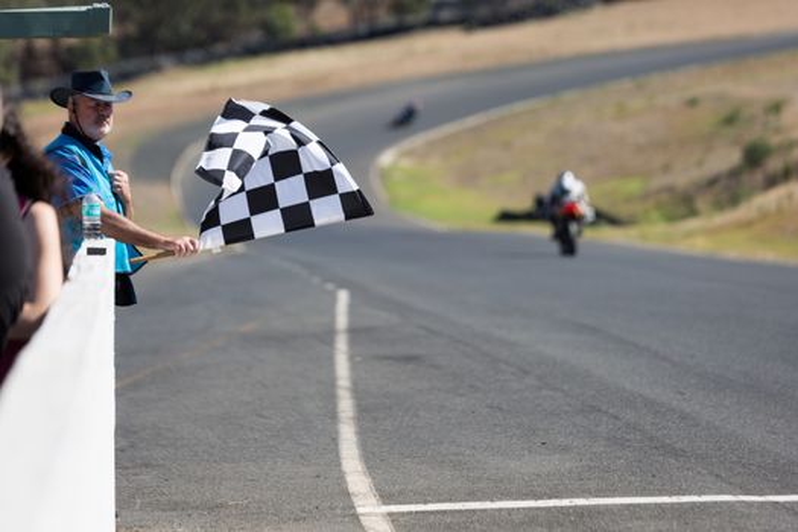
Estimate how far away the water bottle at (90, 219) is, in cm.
1296.1
